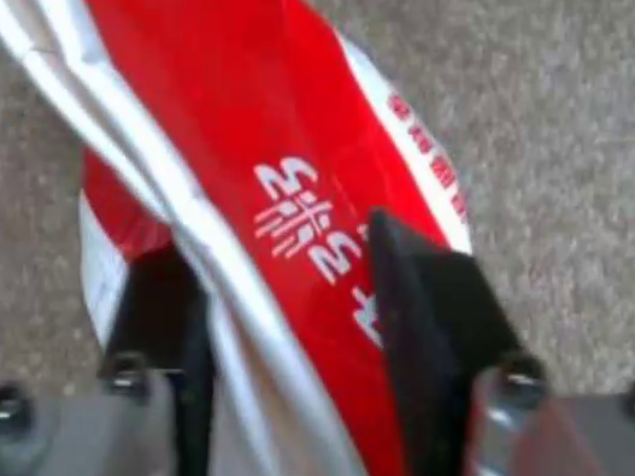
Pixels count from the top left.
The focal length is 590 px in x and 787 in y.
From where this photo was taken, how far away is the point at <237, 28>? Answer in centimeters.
13.2cm.
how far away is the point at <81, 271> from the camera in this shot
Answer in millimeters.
146mm.
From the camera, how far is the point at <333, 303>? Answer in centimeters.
12.2cm.
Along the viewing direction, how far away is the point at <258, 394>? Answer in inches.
4.6in.
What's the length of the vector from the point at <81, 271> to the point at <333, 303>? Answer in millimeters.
68mm.
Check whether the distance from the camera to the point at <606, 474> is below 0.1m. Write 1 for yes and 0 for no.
1
